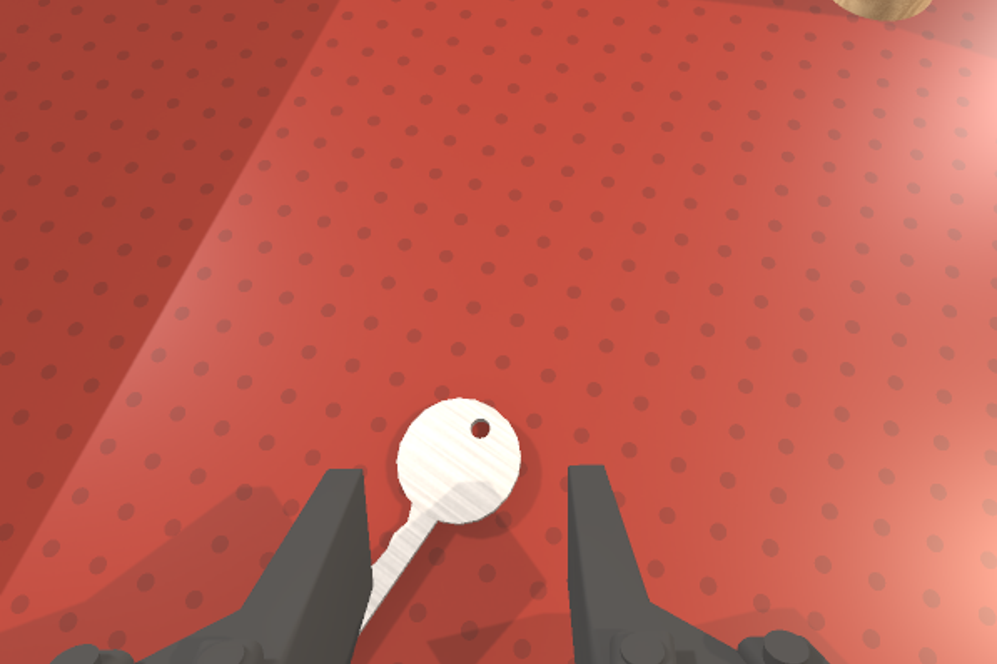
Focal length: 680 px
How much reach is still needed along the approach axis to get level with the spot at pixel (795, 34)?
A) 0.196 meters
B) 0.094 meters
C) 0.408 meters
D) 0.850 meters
B
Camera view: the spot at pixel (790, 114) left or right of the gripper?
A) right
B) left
A
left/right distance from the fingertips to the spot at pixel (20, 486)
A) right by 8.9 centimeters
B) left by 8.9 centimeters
B
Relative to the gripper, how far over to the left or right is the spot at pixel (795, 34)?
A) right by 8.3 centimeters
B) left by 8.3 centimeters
A
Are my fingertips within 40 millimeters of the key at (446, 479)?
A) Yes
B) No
A
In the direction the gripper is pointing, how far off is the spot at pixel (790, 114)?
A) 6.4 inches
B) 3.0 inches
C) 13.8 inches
B
